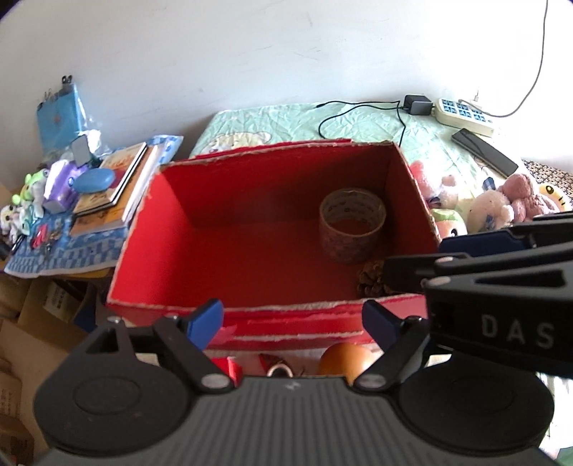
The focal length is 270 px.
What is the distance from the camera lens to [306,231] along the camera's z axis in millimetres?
351

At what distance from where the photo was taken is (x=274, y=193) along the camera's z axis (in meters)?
0.33

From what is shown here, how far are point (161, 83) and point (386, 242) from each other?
2.127ft

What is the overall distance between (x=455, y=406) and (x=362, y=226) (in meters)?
0.30

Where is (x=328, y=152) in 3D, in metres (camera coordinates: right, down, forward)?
(0.038, -0.095, 0.280)

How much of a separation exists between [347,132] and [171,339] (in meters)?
0.52

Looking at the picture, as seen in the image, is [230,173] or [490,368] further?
[230,173]

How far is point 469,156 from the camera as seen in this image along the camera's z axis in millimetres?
419

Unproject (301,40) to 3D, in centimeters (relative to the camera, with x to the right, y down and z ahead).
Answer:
(1.7, -46.6, 49.4)

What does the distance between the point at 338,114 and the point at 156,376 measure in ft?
2.01

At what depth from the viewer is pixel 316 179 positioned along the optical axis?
308mm

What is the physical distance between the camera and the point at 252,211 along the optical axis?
352 mm

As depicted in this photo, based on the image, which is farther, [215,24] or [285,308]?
[215,24]

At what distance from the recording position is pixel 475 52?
37.9 centimetres

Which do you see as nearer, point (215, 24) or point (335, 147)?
point (335, 147)

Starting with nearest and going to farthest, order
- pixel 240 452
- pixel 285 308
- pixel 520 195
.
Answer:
pixel 240 452 → pixel 285 308 → pixel 520 195

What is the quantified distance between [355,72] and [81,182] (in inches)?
28.36

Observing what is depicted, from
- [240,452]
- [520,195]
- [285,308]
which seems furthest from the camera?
[520,195]

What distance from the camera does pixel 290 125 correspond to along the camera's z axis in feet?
1.82

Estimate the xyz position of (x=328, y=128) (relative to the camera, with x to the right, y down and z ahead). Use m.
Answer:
(0.073, -0.235, 0.524)

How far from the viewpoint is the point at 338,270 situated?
31.0cm

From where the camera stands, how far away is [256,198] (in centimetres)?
33.4

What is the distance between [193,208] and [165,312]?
18.8 centimetres
